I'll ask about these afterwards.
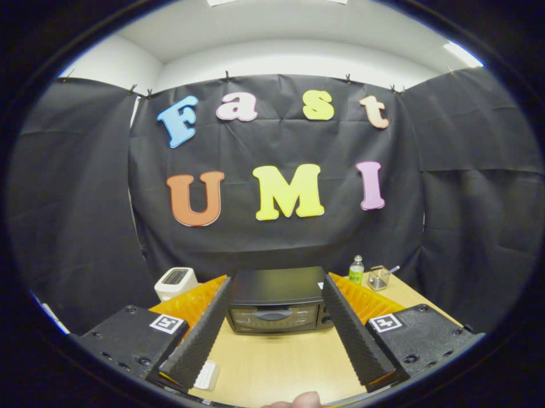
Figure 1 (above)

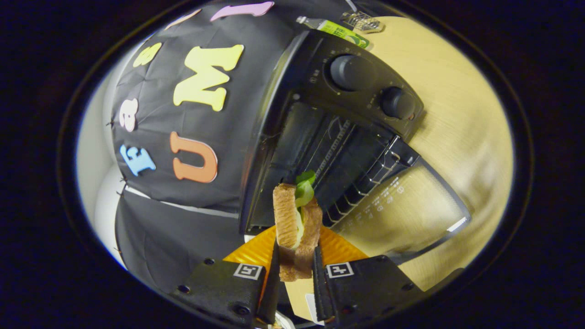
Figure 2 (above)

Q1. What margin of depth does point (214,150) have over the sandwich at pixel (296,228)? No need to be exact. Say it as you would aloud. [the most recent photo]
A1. twenty inches

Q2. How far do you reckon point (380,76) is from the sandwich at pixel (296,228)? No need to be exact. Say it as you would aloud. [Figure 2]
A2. seven inches

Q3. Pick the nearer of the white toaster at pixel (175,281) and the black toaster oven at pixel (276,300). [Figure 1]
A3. the black toaster oven

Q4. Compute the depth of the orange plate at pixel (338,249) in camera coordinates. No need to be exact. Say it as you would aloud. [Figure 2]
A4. three inches

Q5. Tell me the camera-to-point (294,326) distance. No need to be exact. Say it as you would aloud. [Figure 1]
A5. seventeen inches

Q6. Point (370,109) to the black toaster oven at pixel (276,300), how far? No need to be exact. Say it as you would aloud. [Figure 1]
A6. fifty-one inches

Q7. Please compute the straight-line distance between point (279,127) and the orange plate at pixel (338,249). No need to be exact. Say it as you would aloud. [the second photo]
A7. five inches

